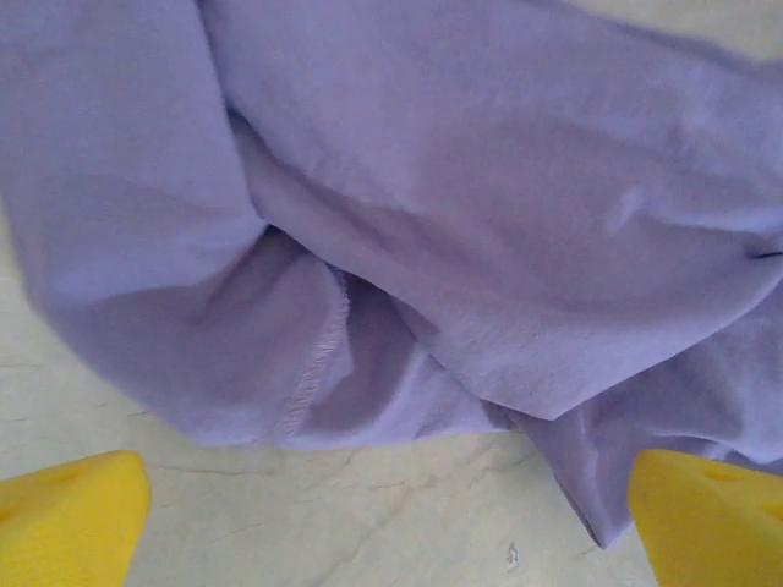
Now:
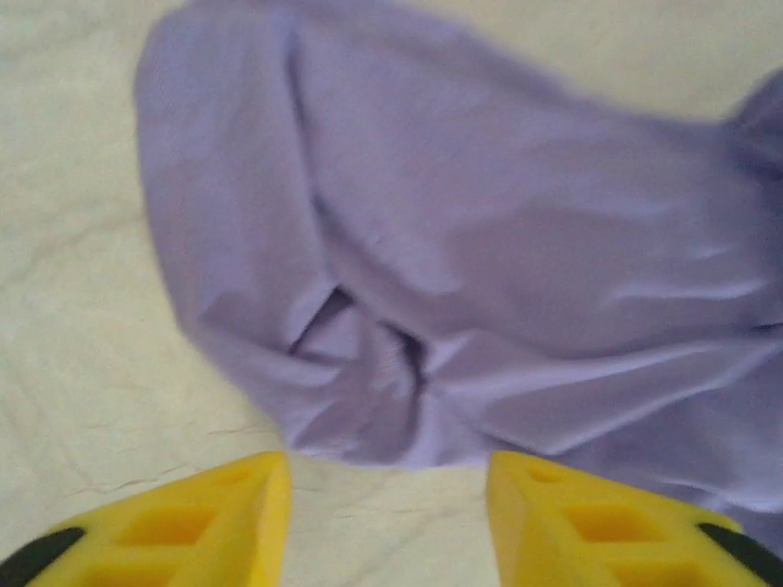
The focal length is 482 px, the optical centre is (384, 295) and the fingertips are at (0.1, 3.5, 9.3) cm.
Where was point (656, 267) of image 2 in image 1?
[660, 189]
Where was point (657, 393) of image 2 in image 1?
[670, 338]
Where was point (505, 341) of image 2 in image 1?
[495, 287]
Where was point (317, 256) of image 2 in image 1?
[235, 181]
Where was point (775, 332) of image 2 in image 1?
[779, 260]
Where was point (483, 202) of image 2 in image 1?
[454, 112]
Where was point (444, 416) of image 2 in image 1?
[423, 378]
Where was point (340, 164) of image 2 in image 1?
[262, 63]
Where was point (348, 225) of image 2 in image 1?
[277, 141]
